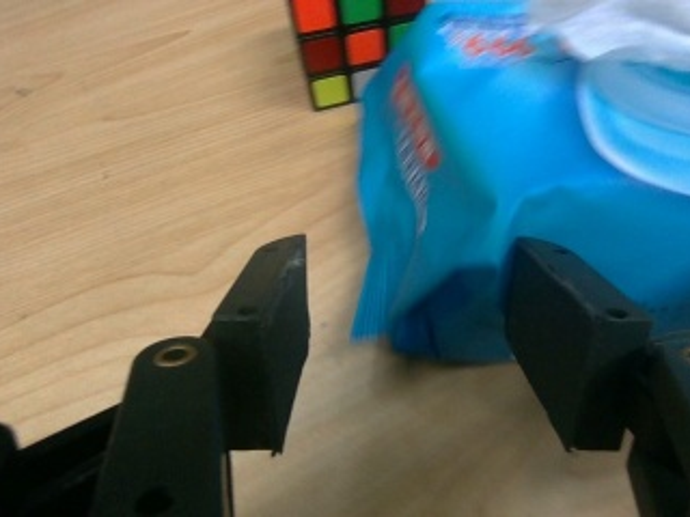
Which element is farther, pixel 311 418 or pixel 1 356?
pixel 1 356

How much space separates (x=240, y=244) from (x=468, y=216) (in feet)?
0.358

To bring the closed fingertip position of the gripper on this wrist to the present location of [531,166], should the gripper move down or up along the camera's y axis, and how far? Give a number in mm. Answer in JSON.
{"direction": "up", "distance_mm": 27}

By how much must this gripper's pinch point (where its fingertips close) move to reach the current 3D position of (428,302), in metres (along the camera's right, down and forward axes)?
(0.008, 0.005, 0.017)

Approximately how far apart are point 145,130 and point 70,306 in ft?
0.308

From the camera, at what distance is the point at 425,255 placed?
0.115m

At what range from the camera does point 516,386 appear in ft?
0.476

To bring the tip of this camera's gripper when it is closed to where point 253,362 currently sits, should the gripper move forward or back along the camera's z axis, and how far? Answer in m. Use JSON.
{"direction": "back", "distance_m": 0.037}

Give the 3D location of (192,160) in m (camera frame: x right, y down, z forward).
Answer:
(-0.068, -0.044, 0.215)

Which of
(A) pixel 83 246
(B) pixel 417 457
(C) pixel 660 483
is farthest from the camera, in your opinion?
(A) pixel 83 246

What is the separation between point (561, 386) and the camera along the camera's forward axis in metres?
0.080

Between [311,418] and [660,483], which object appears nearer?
[660,483]

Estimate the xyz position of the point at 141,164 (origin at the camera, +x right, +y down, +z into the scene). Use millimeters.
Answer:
(-92, -43, 217)

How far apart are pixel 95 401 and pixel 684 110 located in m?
0.201

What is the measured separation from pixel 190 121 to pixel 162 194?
4.5cm

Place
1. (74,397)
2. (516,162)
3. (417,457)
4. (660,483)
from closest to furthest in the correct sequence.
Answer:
(660,483), (516,162), (417,457), (74,397)

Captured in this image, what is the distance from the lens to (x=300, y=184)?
200mm

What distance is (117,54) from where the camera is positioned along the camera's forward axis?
0.265 metres

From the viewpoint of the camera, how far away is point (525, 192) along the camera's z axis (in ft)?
0.311

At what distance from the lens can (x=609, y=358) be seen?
0.071 m

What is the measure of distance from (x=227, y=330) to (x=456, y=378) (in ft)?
0.315

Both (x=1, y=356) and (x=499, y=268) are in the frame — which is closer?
(x=499, y=268)

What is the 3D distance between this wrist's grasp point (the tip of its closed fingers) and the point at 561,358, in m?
0.041

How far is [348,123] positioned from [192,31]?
0.406 ft

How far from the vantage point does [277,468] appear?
0.465 feet

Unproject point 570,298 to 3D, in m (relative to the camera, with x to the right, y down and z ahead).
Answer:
(0.038, 0.007, 0.077)

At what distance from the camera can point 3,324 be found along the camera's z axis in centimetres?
18.1
